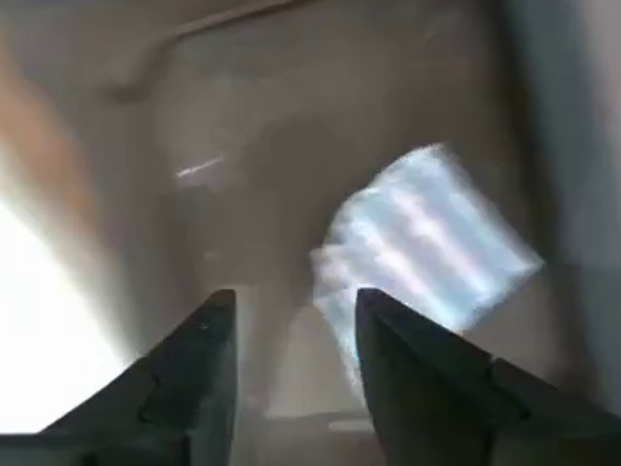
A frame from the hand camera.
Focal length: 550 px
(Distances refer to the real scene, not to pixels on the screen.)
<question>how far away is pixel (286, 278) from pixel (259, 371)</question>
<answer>1.4 inches</answer>
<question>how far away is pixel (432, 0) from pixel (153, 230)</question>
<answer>4.8 inches</answer>
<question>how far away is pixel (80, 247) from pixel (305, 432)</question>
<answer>4.2 inches</answer>
